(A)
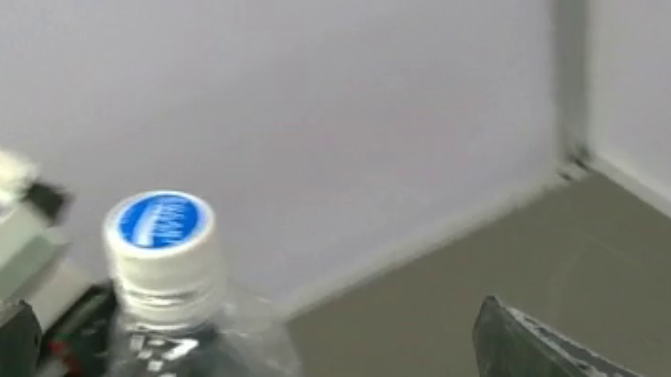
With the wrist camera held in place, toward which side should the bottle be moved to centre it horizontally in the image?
right
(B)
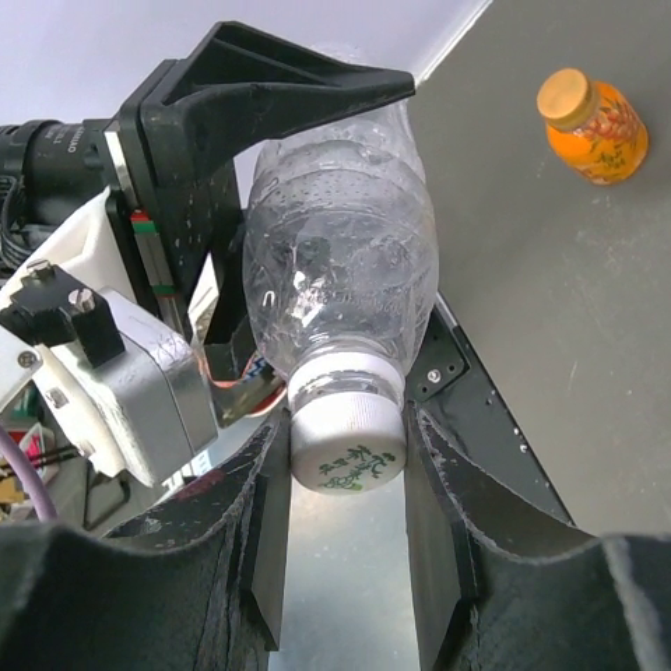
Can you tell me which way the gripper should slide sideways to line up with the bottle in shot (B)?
right
